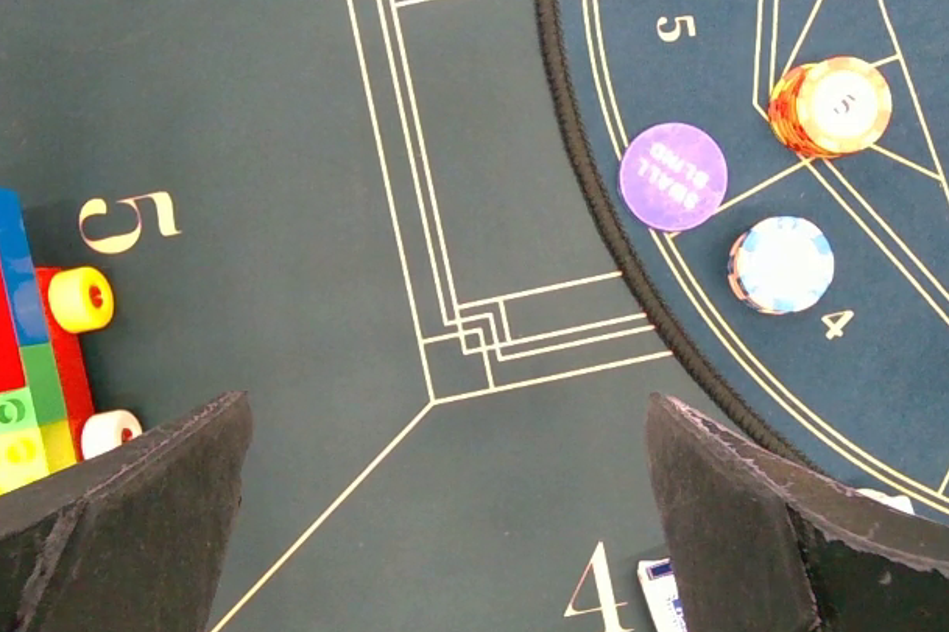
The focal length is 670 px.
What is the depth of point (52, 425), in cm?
26.6
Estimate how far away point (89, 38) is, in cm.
30.3
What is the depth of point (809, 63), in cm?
29.6
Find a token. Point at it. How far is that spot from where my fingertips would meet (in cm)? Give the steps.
Where the fingertips would meet: pixel (446, 407), depth ≈ 14.8 cm
Token: pixel (672, 165), depth ≈ 29.4 cm
Forward = object depth - fingertip depth = 29.4 - 14.8 = 14.6 cm
Right of the fingertips ≈ 9.1 cm
Down from the fingertips ≈ -8.2 cm
Straight-line distance = √(forward² + right² + down²) = √(14.6² + 9.1² + (-8.2)²) = 19.1 cm
